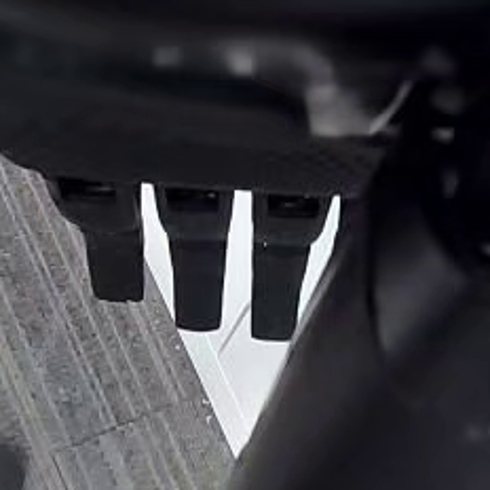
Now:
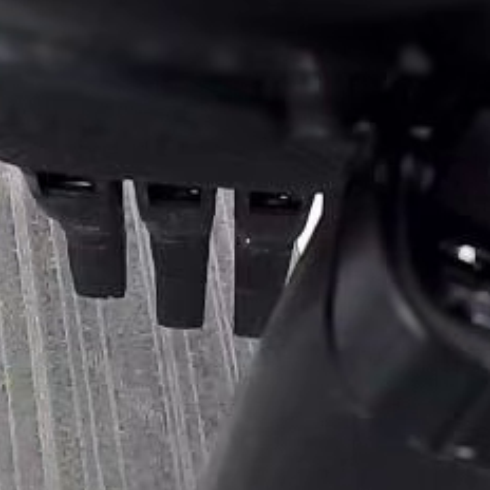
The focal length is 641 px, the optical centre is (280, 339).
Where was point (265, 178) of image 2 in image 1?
on the gripper
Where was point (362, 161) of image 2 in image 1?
on the gripper
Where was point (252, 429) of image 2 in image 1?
on the gripper
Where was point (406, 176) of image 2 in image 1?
on the gripper
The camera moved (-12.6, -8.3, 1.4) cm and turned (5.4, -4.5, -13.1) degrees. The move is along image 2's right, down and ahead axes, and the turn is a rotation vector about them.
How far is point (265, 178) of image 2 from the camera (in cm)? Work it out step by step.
Same point in image 1: it moves with the camera, so can't triangulate
Depth by eye: about 7.3 cm
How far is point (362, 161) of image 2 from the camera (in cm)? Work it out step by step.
Same point in image 1: it moves with the camera, so can't triangulate
Depth by eye: about 5.8 cm
